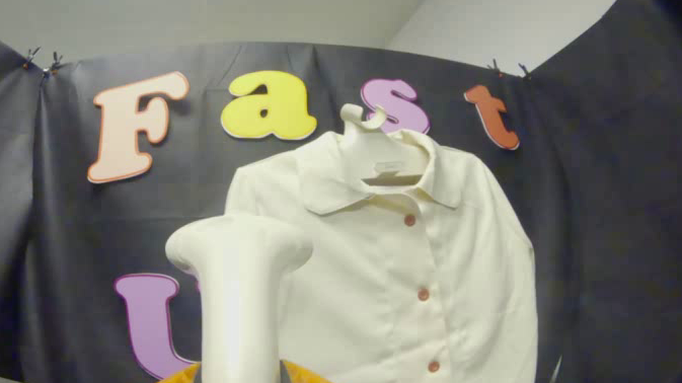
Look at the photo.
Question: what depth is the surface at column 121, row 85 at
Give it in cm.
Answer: I'd say 74.7 cm.

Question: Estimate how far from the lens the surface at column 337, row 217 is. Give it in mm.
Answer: Somewhere near 367 mm.

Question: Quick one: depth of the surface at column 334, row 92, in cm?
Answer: The camera is 91.4 cm from the surface at column 334, row 92.

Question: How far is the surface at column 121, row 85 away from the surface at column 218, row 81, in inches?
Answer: Close to 11.2 in.

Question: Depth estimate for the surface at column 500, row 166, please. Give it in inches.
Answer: Looks like 37.4 in.

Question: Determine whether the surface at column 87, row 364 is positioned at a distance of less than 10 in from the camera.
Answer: no

